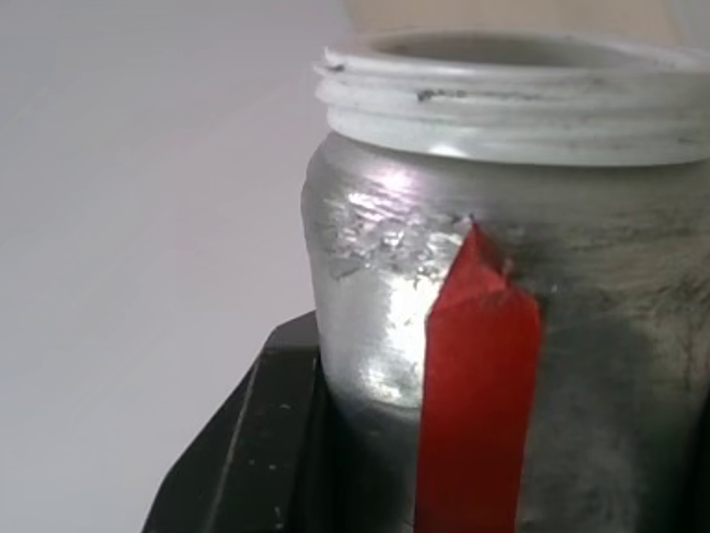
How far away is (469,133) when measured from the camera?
0.057 m

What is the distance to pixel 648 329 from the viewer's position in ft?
0.195

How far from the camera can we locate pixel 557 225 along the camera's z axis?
5.7 cm

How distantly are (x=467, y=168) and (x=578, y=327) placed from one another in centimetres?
1.6

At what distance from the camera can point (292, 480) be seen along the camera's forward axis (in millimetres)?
62

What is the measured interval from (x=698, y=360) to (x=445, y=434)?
24 millimetres

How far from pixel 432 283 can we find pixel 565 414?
0.016 m

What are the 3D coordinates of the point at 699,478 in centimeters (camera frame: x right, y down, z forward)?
(3.4, 2.1, 6.9)

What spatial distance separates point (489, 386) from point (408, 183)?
0.060 feet

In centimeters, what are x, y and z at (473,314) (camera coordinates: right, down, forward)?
(0.9, 0.4, 5.8)

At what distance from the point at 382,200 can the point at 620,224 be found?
20 millimetres

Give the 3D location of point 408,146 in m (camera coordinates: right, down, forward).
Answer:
(0.005, -0.010, 0.061)

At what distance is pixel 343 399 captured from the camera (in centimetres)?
7.1

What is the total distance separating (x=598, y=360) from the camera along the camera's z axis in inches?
2.35

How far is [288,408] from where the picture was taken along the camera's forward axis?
0.229 feet

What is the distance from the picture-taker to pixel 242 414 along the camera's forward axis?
0.229ft

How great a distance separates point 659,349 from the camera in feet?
0.199
